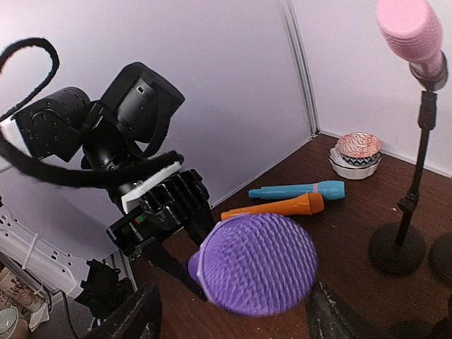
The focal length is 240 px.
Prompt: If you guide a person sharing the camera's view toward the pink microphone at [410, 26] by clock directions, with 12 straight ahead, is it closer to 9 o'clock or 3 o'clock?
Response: 3 o'clock.

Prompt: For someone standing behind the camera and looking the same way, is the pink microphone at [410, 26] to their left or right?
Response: Right.

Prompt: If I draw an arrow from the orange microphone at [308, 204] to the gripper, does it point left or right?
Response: Left.

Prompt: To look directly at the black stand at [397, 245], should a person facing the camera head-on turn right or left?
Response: Left.

